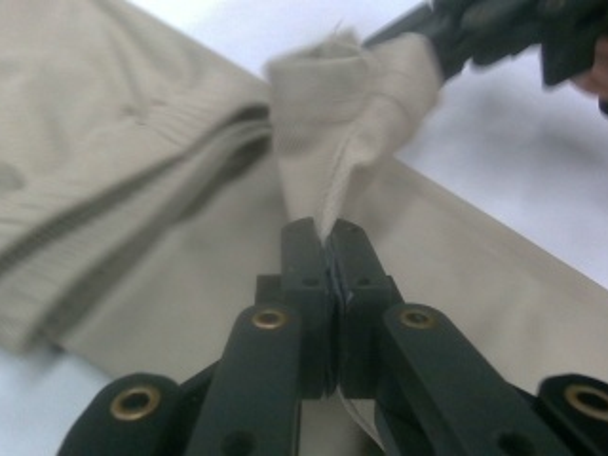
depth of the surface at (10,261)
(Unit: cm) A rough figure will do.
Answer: Roughly 12cm.
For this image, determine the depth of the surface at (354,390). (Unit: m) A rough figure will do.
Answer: Estimated at 0.08m.
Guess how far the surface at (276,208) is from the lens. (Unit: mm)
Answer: Close to 164mm.
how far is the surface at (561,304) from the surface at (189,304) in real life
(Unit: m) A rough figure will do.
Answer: Just about 0.15m.
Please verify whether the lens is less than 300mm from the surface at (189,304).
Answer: yes
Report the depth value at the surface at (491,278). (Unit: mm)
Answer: Roughly 178mm.
